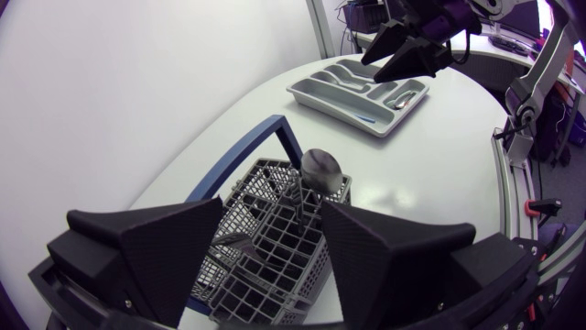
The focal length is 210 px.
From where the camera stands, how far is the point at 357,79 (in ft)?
2.076

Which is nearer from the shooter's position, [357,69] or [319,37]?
[357,69]

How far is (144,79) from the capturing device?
52.0cm

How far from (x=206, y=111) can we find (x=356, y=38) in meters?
1.115

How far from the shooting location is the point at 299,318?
0.200 m

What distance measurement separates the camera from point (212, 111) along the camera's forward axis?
765 mm

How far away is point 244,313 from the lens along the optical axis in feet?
0.511

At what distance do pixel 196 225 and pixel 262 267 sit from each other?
14.3 cm

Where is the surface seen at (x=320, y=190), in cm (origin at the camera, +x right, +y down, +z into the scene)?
(3.3, 3.7, 18.8)

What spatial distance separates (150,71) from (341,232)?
702 mm

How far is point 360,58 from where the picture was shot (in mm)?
822

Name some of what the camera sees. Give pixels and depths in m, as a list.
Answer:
- spoon (320, 170): 0.176 m

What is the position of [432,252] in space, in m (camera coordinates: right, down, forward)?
(0.033, 0.023, 0.033)

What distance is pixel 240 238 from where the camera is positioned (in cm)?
16.4

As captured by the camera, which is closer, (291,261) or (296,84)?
(291,261)

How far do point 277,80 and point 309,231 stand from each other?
76.9 centimetres

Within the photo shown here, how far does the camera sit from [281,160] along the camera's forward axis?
29.7cm

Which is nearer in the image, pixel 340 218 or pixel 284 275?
pixel 340 218
